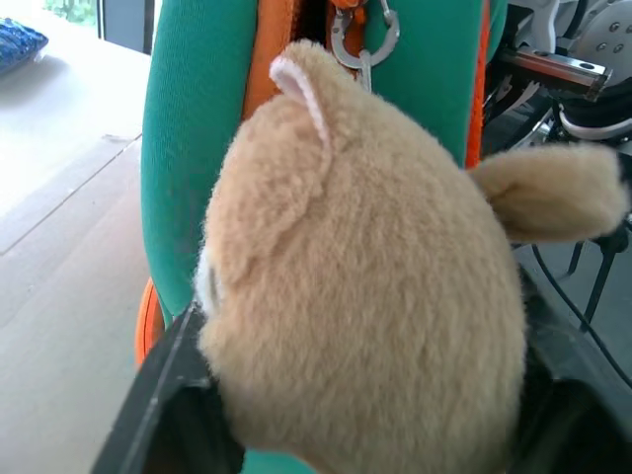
point [101, 313] or the beige plush toy located at [374, 296] in front - The beige plush toy located at [374, 296]
point [54, 430] or point [105, 166] in front - Point [54, 430]
point [260, 27] or point [592, 222] in front - Point [592, 222]
point [229, 297] or point [93, 109] in front - Point [229, 297]
